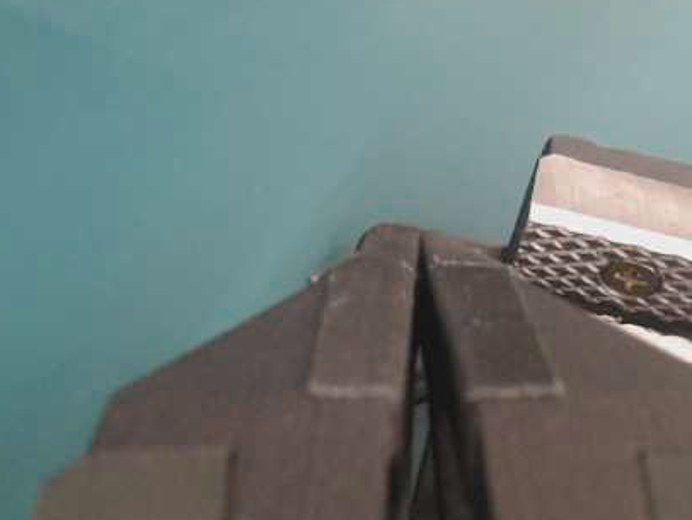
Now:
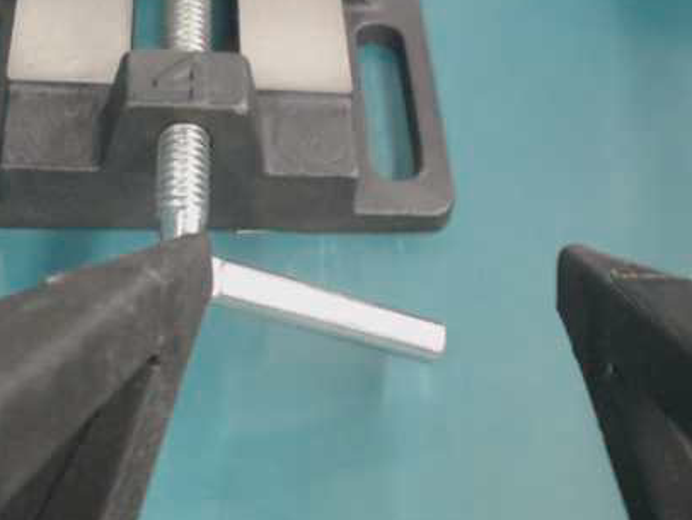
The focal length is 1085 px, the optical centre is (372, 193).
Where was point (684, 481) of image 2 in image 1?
on the gripper
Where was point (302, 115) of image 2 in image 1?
out of view
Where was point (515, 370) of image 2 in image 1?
out of view
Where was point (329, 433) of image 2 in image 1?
out of view
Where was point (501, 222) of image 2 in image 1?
out of view
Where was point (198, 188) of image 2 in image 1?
out of view
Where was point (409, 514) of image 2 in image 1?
out of view
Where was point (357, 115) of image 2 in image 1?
out of view
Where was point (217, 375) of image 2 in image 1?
out of view
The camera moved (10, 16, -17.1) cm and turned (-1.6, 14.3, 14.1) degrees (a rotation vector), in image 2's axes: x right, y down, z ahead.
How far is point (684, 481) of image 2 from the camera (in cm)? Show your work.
Match in image 1: it moves with the camera, so can't triangulate
Estimated depth ~ 13.2 cm
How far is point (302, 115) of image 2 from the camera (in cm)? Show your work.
Match in image 1: out of view, so can't triangulate
Estimated depth ~ 31.2 cm
